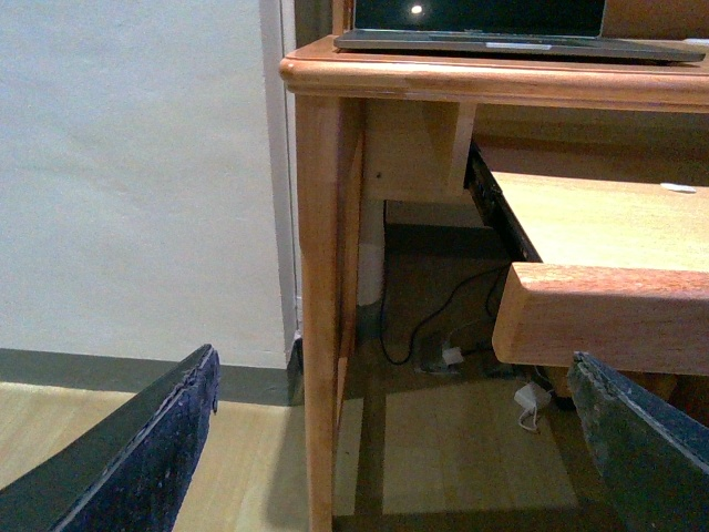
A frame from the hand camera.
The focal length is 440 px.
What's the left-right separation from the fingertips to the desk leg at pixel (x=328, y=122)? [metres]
0.029 m to the left
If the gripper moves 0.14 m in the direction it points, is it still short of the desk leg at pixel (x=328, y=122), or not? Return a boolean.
true
